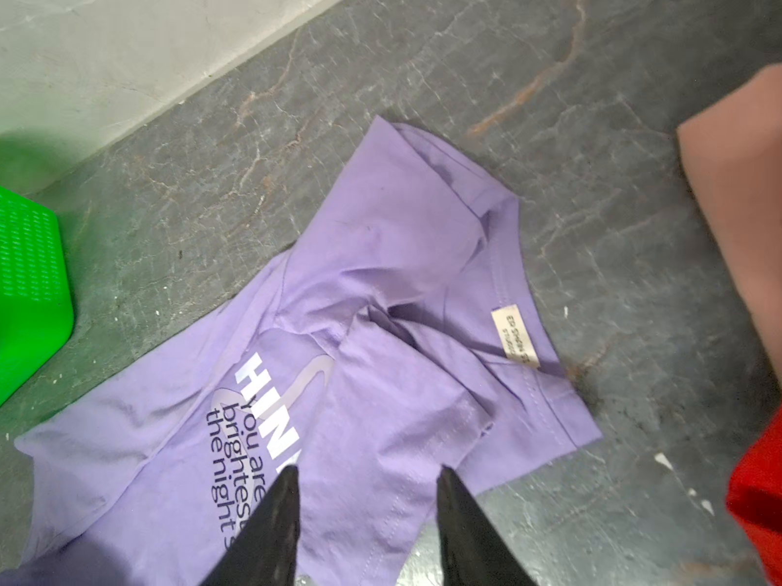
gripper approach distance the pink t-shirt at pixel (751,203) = 9.2 cm
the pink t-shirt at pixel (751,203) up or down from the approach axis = up
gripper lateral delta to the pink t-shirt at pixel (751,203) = 18.2 cm to the right
